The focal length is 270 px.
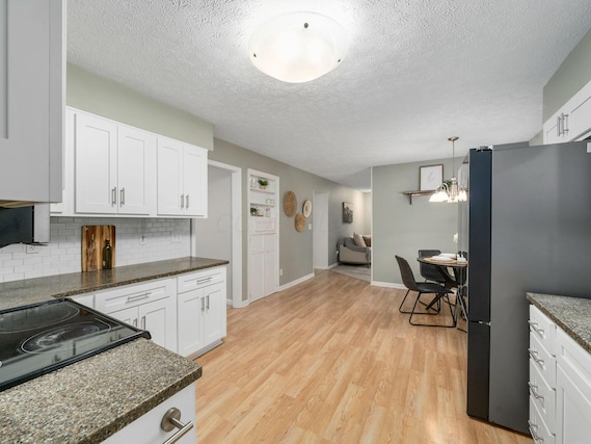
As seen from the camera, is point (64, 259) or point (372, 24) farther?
point (64, 259)

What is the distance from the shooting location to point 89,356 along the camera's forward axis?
29.8 inches

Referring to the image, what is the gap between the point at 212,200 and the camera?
397cm

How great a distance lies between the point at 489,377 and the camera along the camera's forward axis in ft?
5.60

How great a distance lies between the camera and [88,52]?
1715mm

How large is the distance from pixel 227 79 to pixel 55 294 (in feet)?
6.09

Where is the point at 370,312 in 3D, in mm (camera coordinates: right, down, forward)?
(1023, 1252, 3758)

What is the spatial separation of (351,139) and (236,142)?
5.19 ft

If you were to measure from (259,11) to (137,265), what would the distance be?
7.30 ft

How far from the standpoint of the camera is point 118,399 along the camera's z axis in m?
0.59

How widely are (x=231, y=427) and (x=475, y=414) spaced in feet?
5.07

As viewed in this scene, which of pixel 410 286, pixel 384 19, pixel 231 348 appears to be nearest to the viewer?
pixel 384 19

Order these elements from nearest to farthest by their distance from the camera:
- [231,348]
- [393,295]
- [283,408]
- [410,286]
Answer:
[283,408]
[231,348]
[410,286]
[393,295]

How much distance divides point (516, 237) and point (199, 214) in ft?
8.46

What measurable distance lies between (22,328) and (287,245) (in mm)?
4218

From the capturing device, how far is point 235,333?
117 inches

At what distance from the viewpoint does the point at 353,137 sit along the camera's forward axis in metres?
3.55

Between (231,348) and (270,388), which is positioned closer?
(270,388)

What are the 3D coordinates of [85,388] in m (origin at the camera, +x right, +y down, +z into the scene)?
(-0.52, 0.41, 0.63)

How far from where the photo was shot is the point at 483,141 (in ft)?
12.6

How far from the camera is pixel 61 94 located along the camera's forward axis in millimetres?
503

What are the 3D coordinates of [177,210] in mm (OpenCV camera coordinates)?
(-1161, -112, 2539)

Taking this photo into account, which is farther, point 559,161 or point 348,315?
point 348,315
